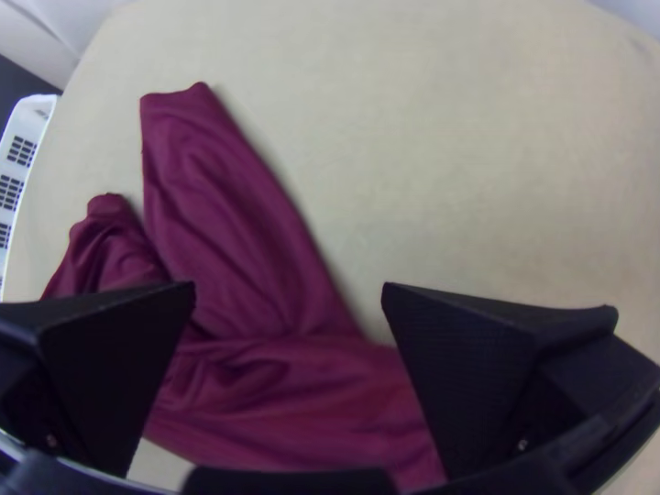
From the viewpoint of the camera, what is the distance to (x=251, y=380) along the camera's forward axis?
21.1 centimetres

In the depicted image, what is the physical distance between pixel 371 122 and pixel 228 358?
0.209m

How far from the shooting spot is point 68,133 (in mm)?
353

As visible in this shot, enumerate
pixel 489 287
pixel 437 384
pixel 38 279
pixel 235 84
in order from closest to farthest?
pixel 437 384
pixel 489 287
pixel 235 84
pixel 38 279

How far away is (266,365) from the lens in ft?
0.689

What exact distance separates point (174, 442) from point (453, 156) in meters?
0.313

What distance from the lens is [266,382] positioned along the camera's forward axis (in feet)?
0.693

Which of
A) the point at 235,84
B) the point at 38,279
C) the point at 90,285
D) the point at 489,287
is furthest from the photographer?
the point at 38,279

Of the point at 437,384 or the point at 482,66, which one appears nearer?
the point at 437,384

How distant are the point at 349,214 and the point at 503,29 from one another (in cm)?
23.0

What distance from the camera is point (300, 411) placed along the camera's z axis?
0.683 feet

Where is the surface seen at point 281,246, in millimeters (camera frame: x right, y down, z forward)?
(-35, -1, 226)

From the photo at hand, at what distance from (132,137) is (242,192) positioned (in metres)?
0.191

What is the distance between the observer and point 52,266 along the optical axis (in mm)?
317

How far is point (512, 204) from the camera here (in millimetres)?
196

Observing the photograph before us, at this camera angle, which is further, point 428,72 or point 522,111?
point 428,72

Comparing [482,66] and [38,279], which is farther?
[38,279]

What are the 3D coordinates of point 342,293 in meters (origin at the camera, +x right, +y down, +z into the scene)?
(0.009, 0.032, 0.219)

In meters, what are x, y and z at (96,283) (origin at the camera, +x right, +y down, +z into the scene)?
(-0.207, 0.040, 0.226)

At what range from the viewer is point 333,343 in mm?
205

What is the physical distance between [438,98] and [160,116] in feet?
0.869

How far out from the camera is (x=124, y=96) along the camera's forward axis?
12.55 inches

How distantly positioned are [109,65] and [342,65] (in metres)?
0.401
